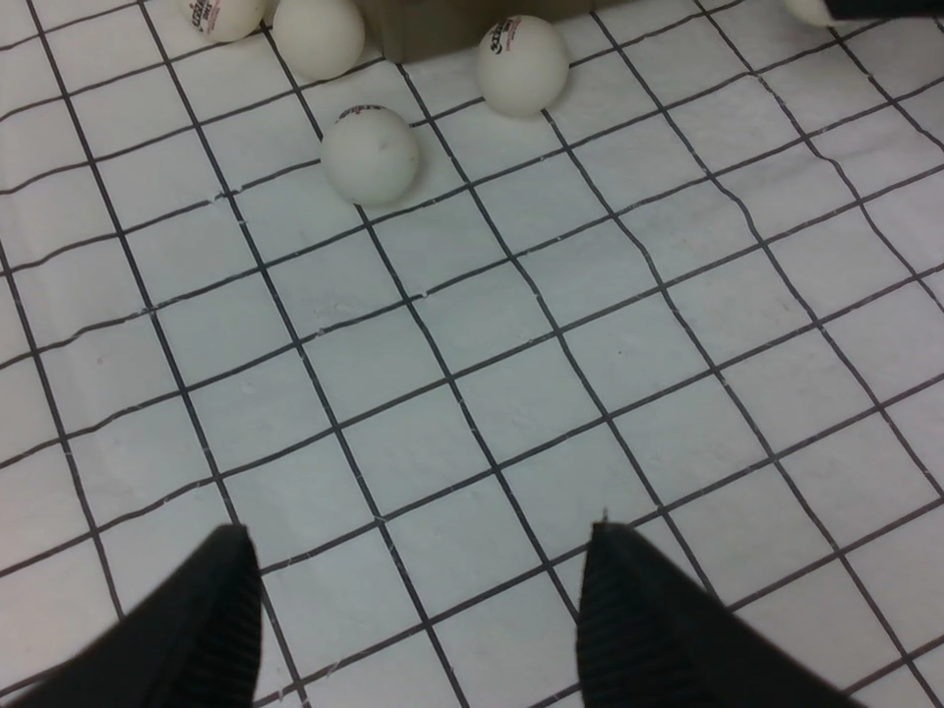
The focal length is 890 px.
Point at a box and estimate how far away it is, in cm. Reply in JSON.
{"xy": [424, 30], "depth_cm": 38.3}
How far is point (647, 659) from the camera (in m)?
0.09
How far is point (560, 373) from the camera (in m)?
0.35
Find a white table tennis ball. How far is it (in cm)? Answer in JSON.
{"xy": [525, 60], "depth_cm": 36.7}
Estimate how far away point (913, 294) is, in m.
0.36
